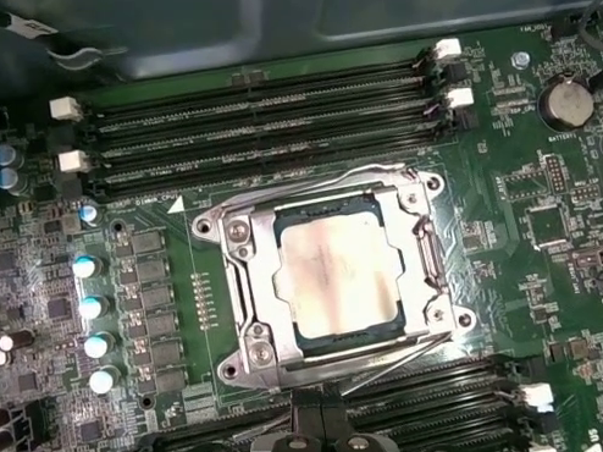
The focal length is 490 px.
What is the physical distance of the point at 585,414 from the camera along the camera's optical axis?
0.644 ft

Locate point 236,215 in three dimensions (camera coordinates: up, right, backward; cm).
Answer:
(0.4, -2.5, -18.7)

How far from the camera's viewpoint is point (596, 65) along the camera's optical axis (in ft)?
0.71

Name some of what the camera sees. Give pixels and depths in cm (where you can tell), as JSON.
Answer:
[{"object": "cpu cover", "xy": [250, 287], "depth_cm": 18.2}, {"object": "thin wire lever", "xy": [357, 170]}]

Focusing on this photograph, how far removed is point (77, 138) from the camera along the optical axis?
0.559 feet

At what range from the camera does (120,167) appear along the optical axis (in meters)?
0.18

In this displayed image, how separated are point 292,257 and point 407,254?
45 millimetres

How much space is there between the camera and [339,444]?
0.11 m

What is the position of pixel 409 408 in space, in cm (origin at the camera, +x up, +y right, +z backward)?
(-6.9, 4.1, -18.5)

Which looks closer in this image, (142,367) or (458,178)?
(142,367)

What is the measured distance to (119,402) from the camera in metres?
0.18

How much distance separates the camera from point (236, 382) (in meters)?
0.18

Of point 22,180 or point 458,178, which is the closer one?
point 22,180

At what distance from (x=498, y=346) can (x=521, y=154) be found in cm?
8.0

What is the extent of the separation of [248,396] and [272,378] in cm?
1.1

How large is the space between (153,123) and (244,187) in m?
0.04

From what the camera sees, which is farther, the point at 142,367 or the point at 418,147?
the point at 418,147

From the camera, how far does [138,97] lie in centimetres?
19.0
